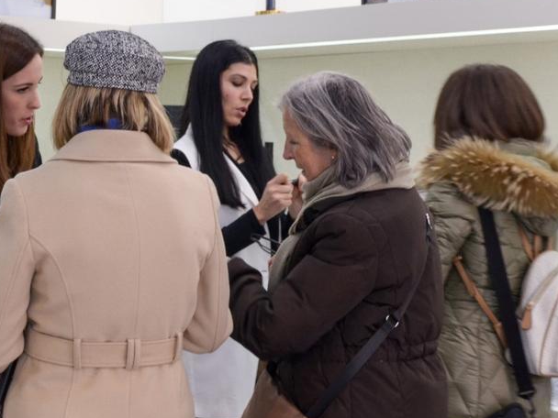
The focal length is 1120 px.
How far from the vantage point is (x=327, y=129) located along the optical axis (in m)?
2.51

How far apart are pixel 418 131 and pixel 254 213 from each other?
5.83 feet

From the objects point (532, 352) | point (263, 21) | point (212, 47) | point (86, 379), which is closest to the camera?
point (86, 379)

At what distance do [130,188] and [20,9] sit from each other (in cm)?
300

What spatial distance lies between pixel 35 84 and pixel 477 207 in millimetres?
1137

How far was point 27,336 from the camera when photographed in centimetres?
216

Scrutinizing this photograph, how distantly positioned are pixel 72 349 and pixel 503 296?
3.89 ft

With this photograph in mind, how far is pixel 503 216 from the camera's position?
9.31 ft

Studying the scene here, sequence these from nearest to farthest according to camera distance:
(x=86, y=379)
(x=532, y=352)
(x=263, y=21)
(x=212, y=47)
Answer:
(x=86, y=379), (x=532, y=352), (x=212, y=47), (x=263, y=21)

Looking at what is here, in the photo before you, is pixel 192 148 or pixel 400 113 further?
pixel 400 113

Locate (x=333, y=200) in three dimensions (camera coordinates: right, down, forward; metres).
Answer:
(0.12, -0.02, 2.47)

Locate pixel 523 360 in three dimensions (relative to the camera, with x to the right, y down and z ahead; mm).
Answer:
(597, 372, 2838)

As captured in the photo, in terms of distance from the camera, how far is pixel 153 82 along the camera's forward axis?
7.41 feet

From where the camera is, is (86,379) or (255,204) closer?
(86,379)

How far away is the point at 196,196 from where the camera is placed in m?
2.25

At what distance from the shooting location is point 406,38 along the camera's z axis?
4.14m

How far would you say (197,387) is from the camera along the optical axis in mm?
3222

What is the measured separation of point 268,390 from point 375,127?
25.8 inches

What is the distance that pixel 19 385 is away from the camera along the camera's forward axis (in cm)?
214

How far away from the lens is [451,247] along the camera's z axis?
2.82 m

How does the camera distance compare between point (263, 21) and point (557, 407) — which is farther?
point (263, 21)

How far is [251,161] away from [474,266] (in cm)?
90

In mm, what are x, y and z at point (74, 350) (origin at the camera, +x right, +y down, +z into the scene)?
(-383, 267, 2095)
